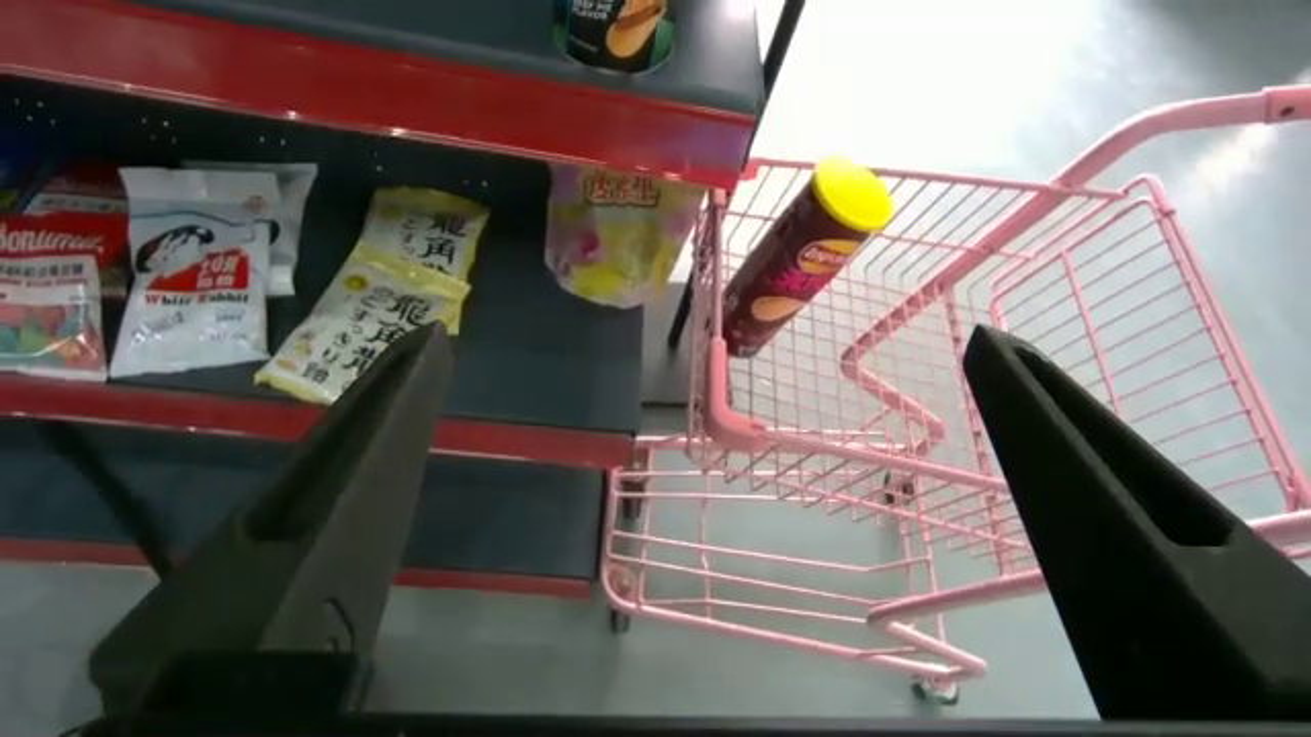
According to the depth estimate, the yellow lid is 491 mm from the camera.
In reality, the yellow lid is 62 mm wide.
